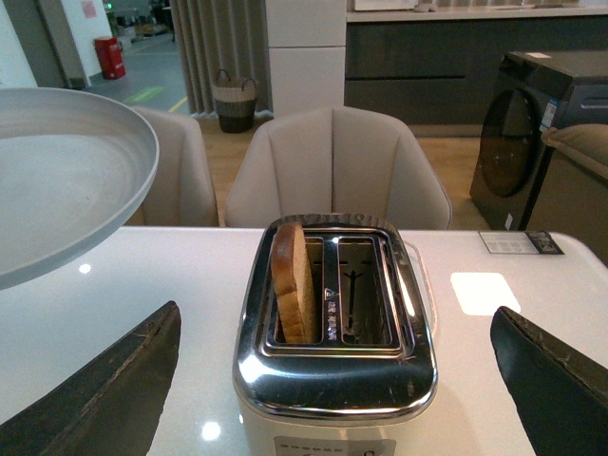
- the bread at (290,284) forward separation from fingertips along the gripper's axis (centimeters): 17.1
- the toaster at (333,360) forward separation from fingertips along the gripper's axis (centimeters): 11.8
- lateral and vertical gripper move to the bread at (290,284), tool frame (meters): left 0.020; down 0.123
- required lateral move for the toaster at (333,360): right
